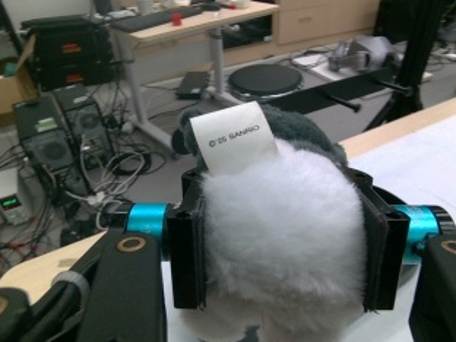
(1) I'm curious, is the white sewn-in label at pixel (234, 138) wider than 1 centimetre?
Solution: Yep.
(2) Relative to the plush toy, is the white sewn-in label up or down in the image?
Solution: Up.
